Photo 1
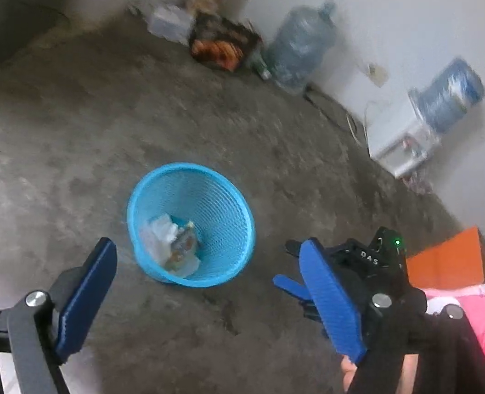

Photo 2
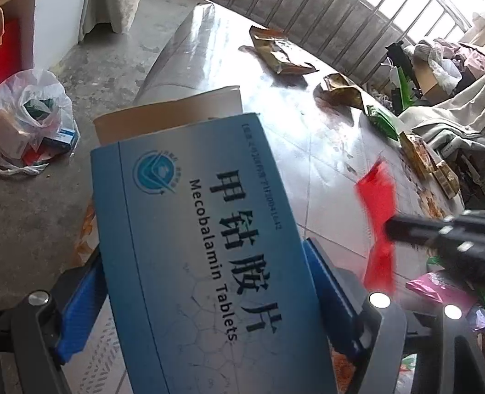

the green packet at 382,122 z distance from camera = 441 mm.
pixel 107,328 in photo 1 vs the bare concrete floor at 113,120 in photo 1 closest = Pixel 107,328 in photo 1.
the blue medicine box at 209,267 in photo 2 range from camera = 92 mm.
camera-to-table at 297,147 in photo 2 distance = 305 mm.
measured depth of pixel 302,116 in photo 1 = 1276 mm.
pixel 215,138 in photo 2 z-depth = 110 mm.
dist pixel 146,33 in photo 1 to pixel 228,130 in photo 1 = 590 mm.
